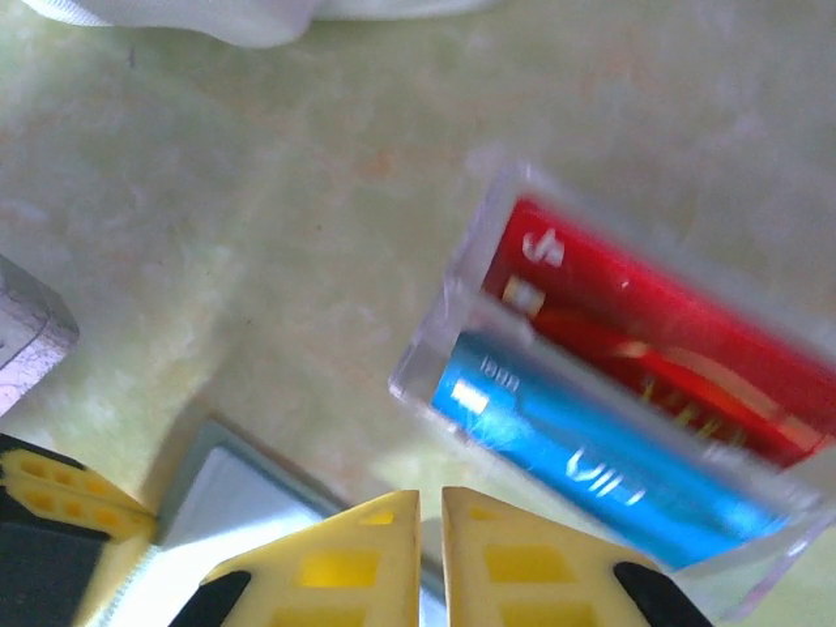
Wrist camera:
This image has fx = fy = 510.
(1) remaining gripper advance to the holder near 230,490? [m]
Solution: Along the tool axis, the holder near 230,490 sits beyond the tool tip by 0.084 m.
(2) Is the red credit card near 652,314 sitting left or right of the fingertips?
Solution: To bring the tool in line with the red credit card near 652,314, nudge it right.
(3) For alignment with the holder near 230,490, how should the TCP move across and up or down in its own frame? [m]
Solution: To line the gripper up with the holder near 230,490 in its own frame, it should move 0.078 m to the left and 0.076 m down.
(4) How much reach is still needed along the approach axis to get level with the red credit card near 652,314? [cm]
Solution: The remaining forward travel before the fingers are even with the red credit card near 652,314 is 3.9 cm.
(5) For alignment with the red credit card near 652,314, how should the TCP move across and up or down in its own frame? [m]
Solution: The sideways and vertical offset from the gripper's axis to the red credit card near 652,314 is 0.052 m to the right and 0.022 m up.
